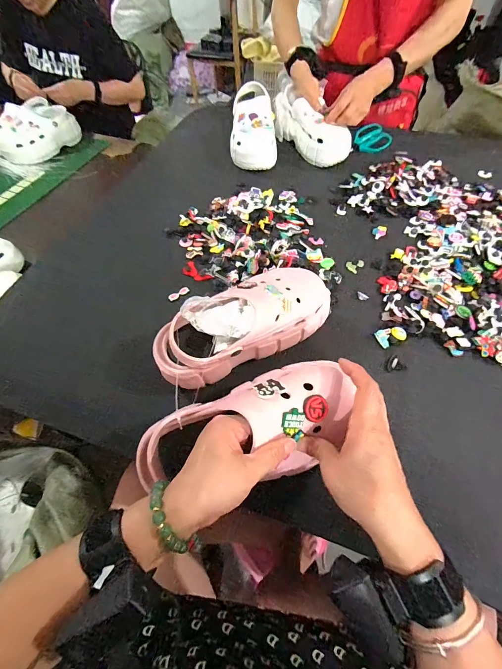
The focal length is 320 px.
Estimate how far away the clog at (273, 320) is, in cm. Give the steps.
Edge pixels: (157, 367), (327, 288)
Real span ≈ 26.5 cm
Span in the image = sqrt((327 - 157)^2 + (367 - 288)^2) = 187 px
Distance from the camera = focal length * real span / span in the image = 320 * 26.5 / 187 = 45.3 cm
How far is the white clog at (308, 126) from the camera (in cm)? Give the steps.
Edge pixels: (273, 101), (346, 158)
Real span ≈ 22.9 cm
Span in the image = sqrt((346 - 273)^2 + (158 - 101)^2) = 93 px
Distance from the camera = focal length * real span / span in the image = 320 * 22.9 / 93 = 78.8 cm
